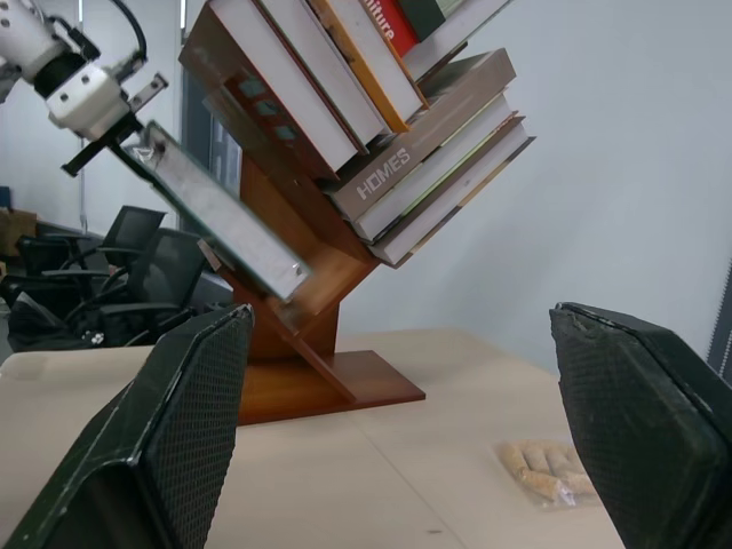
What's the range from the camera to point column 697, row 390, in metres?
0.063

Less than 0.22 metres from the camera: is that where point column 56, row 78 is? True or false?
False

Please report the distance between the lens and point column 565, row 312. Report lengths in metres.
0.097

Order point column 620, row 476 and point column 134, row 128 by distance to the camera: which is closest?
point column 620, row 476

